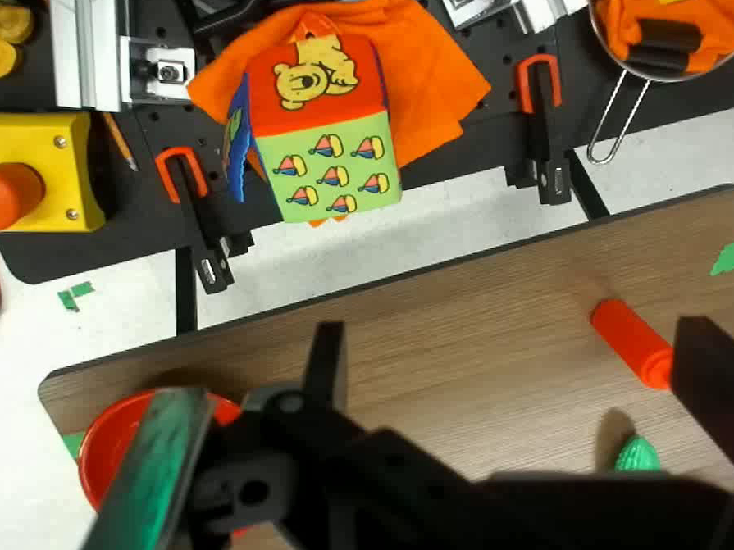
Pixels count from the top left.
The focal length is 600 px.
Input: Does this frame include the bowl? Write 1 for yes and 0 for no.
Output: 1
